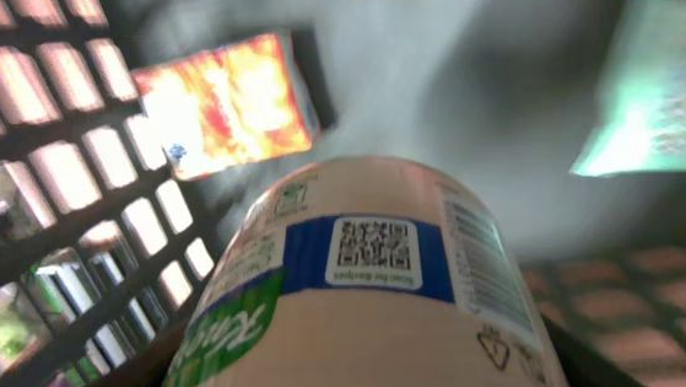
Query: Measure the straight-line distance from the white canister @ (368,297) to the pale green packet @ (674,89). [cm]
Result: 18.0cm or so.
Query: How far away from the viewer does the white canister @ (368,297) sit, in cm?
Result: Estimated at 6.0cm.
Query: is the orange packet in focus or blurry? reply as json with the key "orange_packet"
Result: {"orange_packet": "blurry"}
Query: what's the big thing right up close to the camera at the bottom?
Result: a pale container with a printed label
Query: Find the distance between the printed code @ (374,251) and the camera. [cm]
Result: The camera is 6.7cm from the printed code @ (374,251).
Query: Estimate the distance between the camera and the point at (562,102). [cm]
Result: The camera is 18.7cm from the point at (562,102).
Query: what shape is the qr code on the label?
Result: roughly square
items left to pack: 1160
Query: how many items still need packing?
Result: there are 1160 items left to pack.
